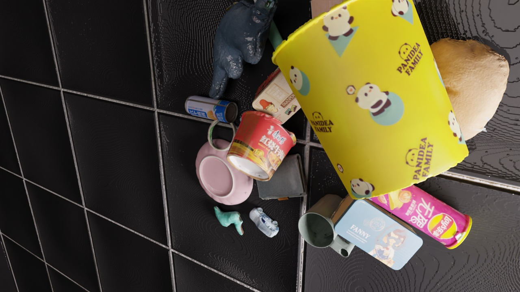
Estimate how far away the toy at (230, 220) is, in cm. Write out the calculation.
Edges: (213, 207), (243, 234)
Real size ≈ 11.3 cm
Apparent size = √((243 - 213)² + (234 - 207)²) = 40 px
Focal length ≈ 370 px
Depth = focal length · real size / apparent size = 370 · 11.3 / 40 = 104.5 cm
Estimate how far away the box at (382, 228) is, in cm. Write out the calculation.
Edges: (338, 207), (414, 254)
Real size ≈ 17.8 cm
Apparent size = √((414 - 338)² + (254 - 207)²) = 89 px
Depth = focal length · real size / apparent size = 370 · 17.8 / 89 = 74.0 cm
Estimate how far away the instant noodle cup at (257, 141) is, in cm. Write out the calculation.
Edges: (275, 117), (238, 170)
Real size ≈ 14.2 cm
Apparent size = √((275 - 238)² + (170 - 117)²) = 65 px
Depth = focal length · real size / apparent size = 370 · 14.2 / 65 = 80.8 cm
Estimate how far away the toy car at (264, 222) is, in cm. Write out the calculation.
Edges: (250, 210), (277, 234)
Real size ≈ 9.3 cm
Apparent size = √((277 - 250)² + (234 - 210)²) = 36 px
Depth = focal length · real size / apparent size = 370 · 9.3 / 36 = 95.6 cm
